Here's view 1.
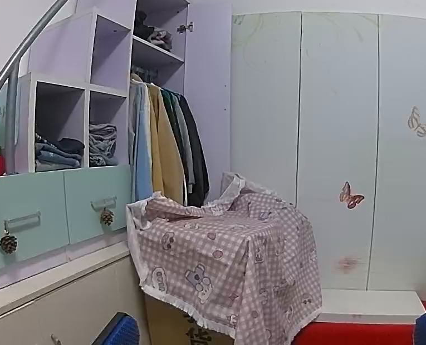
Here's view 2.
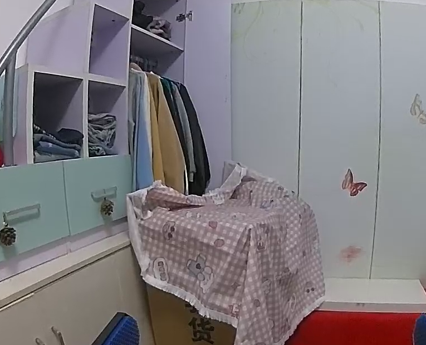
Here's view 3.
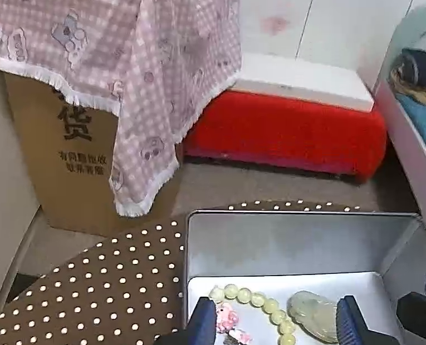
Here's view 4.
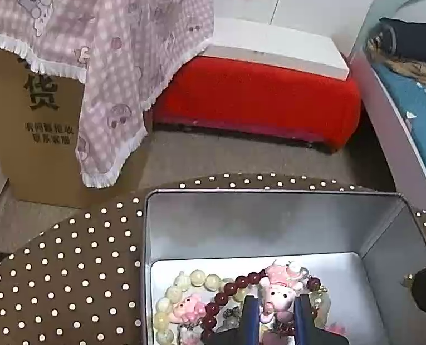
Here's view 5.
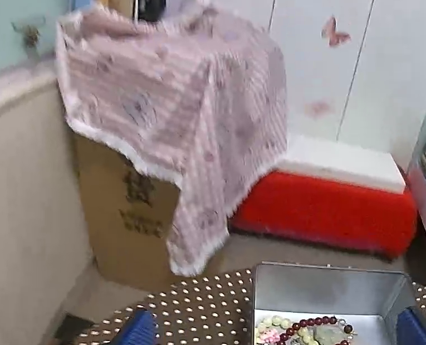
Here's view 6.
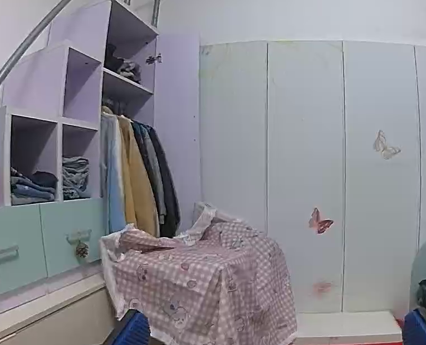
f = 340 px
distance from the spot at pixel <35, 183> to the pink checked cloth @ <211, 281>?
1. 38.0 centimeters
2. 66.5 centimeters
2
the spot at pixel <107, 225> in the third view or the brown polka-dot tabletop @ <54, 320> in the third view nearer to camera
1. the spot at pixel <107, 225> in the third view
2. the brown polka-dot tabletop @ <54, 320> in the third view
2
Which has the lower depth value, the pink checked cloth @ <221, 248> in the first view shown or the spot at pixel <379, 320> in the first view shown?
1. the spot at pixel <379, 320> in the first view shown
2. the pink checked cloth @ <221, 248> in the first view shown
2
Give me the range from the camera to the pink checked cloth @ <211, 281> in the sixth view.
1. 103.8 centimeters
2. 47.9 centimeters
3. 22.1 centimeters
1
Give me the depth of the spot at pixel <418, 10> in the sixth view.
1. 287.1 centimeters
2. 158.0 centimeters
2
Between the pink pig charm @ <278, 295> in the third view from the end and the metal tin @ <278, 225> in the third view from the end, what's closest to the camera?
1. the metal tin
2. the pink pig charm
2
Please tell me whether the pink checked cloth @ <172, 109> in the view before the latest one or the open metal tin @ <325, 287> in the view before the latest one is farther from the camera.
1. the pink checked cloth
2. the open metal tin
1
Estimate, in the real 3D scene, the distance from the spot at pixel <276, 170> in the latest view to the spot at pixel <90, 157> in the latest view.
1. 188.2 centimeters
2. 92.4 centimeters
2
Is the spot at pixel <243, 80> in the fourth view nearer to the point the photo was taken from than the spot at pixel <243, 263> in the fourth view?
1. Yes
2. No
2
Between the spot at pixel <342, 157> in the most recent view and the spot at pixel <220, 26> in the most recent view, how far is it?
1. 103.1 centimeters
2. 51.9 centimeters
1
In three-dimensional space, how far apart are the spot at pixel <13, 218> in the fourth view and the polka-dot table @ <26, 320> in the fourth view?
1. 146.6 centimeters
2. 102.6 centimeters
2
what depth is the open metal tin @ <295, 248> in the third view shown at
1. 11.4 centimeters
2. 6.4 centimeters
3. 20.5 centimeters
3
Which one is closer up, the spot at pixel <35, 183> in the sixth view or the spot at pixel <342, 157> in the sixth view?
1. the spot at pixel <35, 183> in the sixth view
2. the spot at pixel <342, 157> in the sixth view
1
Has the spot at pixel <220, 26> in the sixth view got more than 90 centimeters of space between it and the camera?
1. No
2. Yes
2
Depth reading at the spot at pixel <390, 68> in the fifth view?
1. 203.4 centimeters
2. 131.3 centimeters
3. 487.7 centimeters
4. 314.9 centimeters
2
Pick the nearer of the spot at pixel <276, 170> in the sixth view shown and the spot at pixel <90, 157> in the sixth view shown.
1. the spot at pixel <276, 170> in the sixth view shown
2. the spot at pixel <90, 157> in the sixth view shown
2
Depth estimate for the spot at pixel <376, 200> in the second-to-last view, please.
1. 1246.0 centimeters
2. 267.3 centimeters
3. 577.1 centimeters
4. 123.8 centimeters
4
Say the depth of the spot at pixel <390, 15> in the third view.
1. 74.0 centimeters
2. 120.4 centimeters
2
